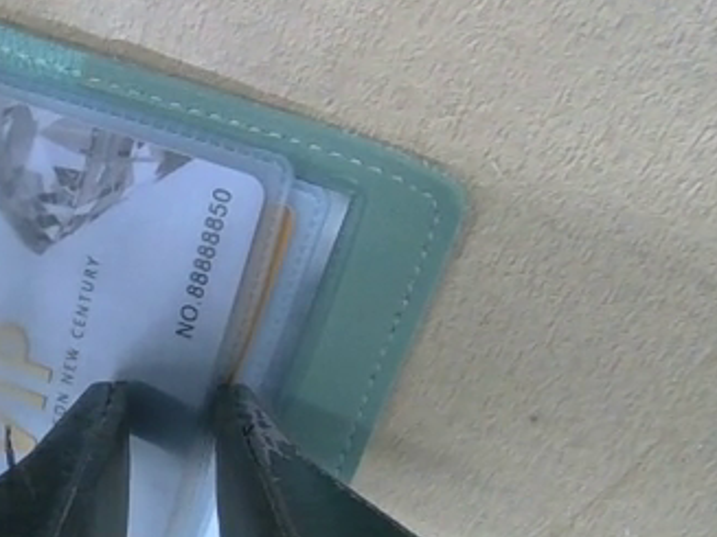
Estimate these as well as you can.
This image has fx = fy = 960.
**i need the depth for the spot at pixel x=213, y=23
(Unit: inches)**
The camera is 5.2 inches from the spot at pixel x=213, y=23.

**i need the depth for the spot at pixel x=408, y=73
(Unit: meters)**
It's 0.132 meters away.

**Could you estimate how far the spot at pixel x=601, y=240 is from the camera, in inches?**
5.5 inches.

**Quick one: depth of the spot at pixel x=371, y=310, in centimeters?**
Roughly 14.6 centimeters.

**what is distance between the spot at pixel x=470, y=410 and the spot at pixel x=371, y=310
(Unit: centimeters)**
Somewhere around 2.2 centimeters.

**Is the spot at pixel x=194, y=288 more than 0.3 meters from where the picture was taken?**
no

